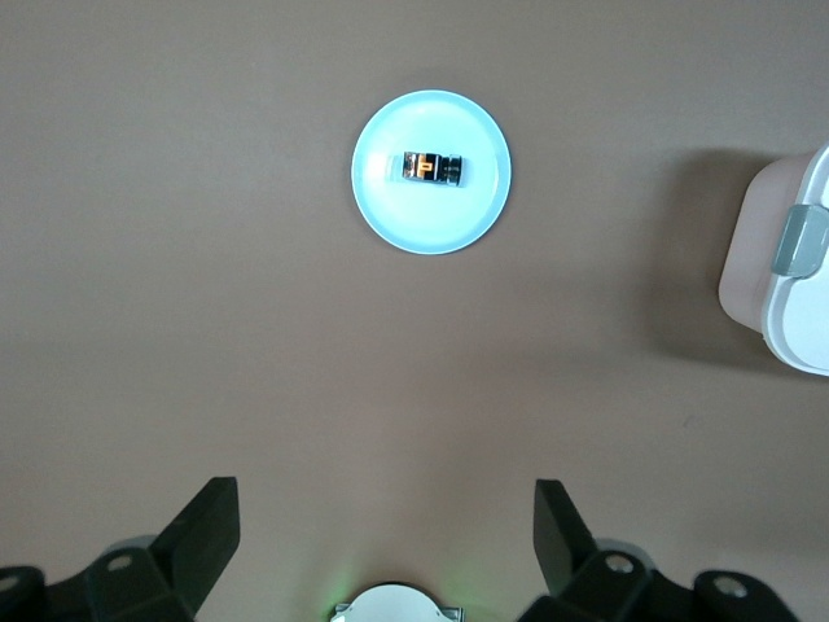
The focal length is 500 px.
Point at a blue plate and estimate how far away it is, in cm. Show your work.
Location: (421, 217)
Edges: (431, 91), (431, 253)
Size in the image = 253 - 91 = 162 px
Real size ≈ 18.4 cm
Depth = focal length × real size / size in the image = 500 × 18.4 / 162 = 56.8 cm
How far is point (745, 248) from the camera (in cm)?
55.7
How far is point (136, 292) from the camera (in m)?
0.646
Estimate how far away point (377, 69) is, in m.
0.579
